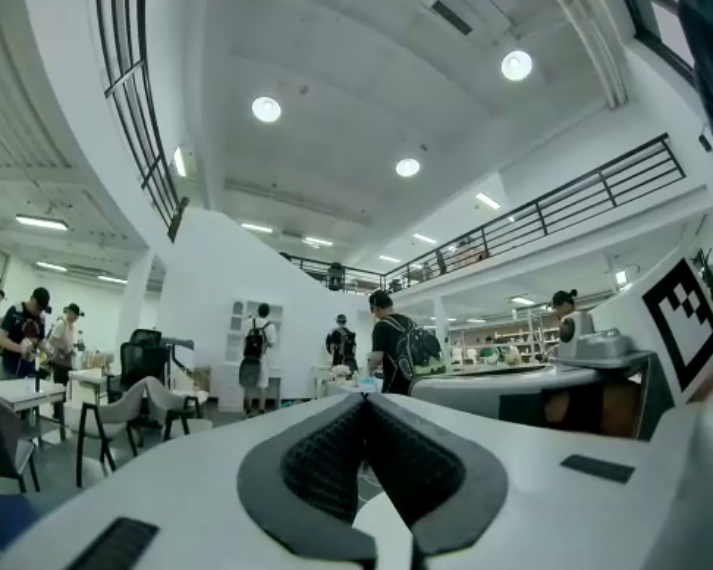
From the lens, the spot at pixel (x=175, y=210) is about 12.8 ft away.
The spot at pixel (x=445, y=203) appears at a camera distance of 20.8 ft.
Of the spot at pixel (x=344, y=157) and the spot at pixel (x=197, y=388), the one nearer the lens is the spot at pixel (x=197, y=388).
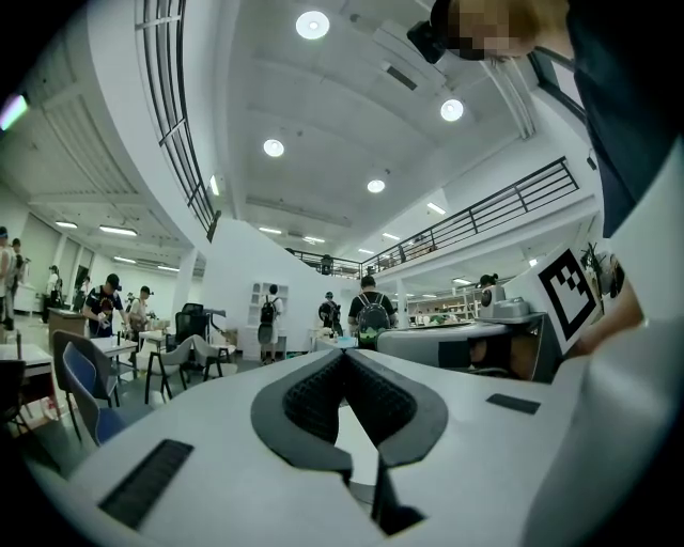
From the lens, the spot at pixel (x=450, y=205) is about 14.4 ft away.
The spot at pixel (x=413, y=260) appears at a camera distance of 16.7 ft.
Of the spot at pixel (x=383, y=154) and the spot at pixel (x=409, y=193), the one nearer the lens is the spot at pixel (x=383, y=154).
